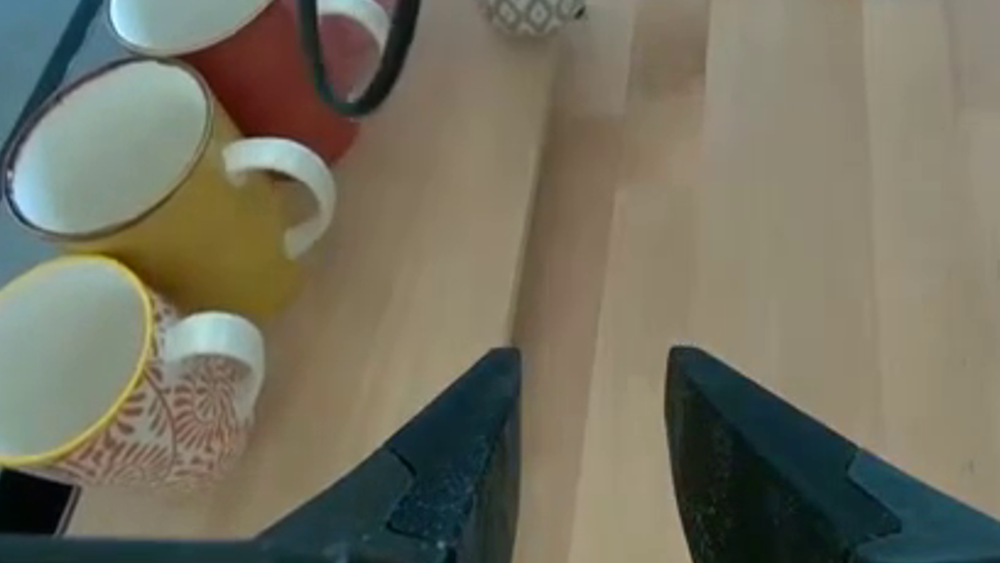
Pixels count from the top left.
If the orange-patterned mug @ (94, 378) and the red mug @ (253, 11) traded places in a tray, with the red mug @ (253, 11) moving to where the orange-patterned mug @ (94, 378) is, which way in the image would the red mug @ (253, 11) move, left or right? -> left
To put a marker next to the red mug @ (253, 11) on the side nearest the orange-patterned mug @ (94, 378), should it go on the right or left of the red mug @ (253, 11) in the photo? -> left
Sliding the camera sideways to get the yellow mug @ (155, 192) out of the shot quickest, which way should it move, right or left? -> right
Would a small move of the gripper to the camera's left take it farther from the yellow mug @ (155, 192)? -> no
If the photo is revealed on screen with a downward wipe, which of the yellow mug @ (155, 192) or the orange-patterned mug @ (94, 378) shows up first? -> the yellow mug
